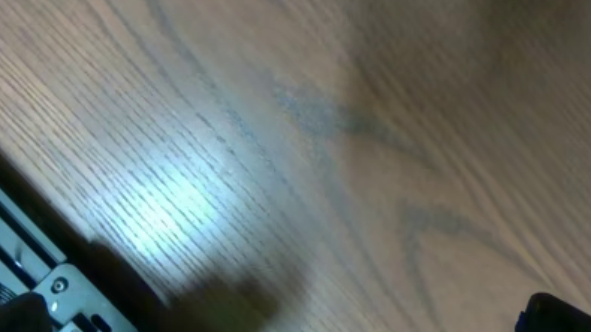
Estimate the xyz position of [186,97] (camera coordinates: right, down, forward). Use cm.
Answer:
(-7.2, -4.5, 31.6)

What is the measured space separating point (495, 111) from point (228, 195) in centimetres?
18.1

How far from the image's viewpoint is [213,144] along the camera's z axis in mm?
318

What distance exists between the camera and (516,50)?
308 millimetres

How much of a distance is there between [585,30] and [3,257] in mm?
398

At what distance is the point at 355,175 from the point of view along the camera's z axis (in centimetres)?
31.8

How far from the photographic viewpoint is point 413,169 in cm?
31.7

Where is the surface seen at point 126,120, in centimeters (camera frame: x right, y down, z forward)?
(-11.2, -3.0, 31.8)

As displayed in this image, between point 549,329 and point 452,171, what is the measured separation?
23.8 centimetres

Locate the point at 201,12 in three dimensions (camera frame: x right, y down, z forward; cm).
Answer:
(-6.1, -9.9, 31.0)

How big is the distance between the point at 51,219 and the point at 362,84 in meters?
0.227

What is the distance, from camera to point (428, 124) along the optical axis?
1.031ft

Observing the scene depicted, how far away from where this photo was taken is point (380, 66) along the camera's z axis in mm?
311

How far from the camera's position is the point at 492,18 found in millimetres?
307

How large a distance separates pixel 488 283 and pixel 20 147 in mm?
325

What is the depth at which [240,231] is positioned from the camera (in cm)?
32.4

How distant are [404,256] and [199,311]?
142mm

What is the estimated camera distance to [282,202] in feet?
1.054
